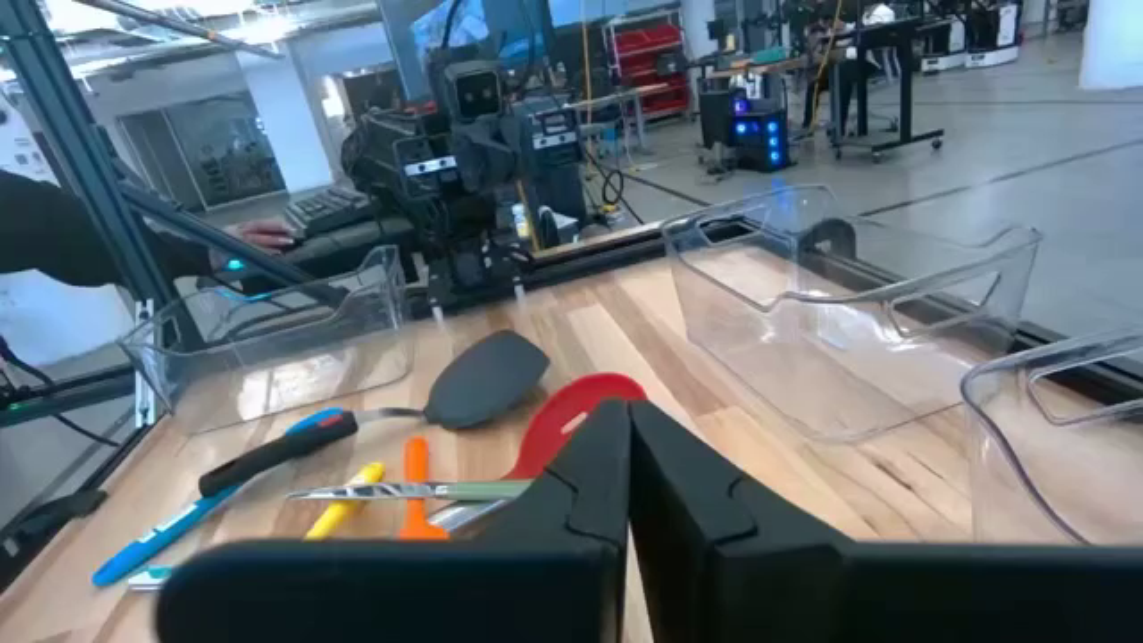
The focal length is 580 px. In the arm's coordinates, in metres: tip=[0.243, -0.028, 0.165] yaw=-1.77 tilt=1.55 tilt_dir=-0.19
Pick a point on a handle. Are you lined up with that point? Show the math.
Handle: pixel (334, 420)
Going straight down, the gripper lands: below the picture
Gap right in the picture ~ -0.236 m
Gap up in the picture ~ 0.307 m
Picture right, in the arm's axes = (cos(yaw), sin(yaw)) = (cos(-1.77), sin(-1.77)) = (-0.198, -0.980)
Picture up, in the arm's axes = (-sin(yaw), cos(yaw)) = (0.980, -0.198)
Move = gap right * picture right + gap up * picture up = -0.236 * (-0.198, -0.980) + 0.307 * (0.980, -0.198) = (0.348, 0.170) m
Goal = tip + move = (0.243, -0.028) + (0.348, 0.170) = (0.591, 0.142) m
Distance to move = sqrt(0.348**2 + 0.170**2) = 0.387 m
Lined up (within 0.02 m)? 0.387 >= 0.02, so no
